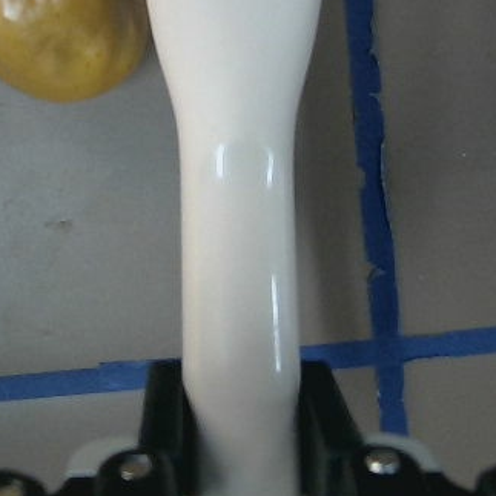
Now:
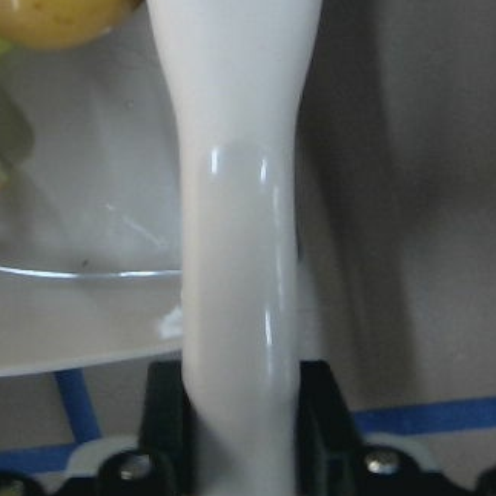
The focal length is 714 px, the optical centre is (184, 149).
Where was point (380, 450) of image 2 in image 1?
on the gripper
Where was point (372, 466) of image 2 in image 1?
on the gripper
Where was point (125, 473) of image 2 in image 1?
on the gripper
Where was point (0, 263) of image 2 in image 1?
out of view
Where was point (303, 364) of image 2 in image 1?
on the gripper
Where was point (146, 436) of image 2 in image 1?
on the gripper
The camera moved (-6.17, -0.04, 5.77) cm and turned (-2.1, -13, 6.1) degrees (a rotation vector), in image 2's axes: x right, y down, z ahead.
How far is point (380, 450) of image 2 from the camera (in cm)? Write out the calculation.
Match in image 1: it moves with the camera, so can't triangulate
Depth by eye ≈ 11.6 cm
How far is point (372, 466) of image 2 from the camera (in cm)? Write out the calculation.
Match in image 1: it moves with the camera, so can't triangulate
Depth by eye ≈ 11.2 cm
